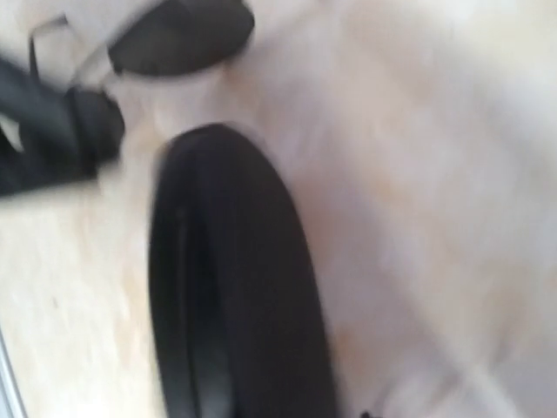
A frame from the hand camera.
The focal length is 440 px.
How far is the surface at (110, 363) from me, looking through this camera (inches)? 8.2 inches.
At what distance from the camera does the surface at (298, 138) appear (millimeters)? 177 millimeters.
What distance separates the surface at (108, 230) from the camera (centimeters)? 22.7 centimeters.
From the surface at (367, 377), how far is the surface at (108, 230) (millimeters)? 153 millimeters.
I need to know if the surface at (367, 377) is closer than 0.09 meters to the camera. No.
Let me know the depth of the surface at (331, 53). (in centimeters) 17.6 centimeters.
